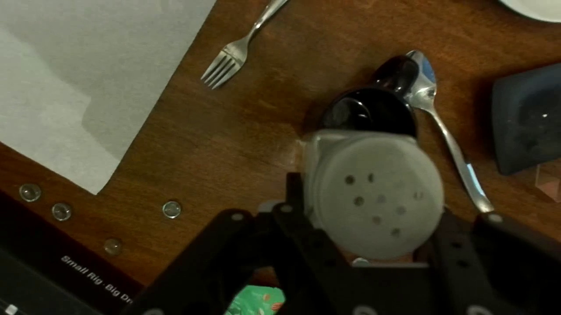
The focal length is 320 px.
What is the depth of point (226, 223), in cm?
11.2
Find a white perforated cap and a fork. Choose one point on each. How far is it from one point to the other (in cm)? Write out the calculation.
White perforated cap: pixel (378, 191), depth ≈ 12.2 cm
Fork: pixel (226, 64), depth ≈ 32.0 cm
Difference across the image ≈ 14.0 cm
Depth difference = 32.0 - 12.2 = 19.8 cm
Straight-line distance = √(difference across the image² + depth difference²) = √(14.0² + 19.8²) = 24.2 cm
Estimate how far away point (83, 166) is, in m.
0.331
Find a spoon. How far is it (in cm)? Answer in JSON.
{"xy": [419, 97], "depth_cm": 33.0}
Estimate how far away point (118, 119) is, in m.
0.326
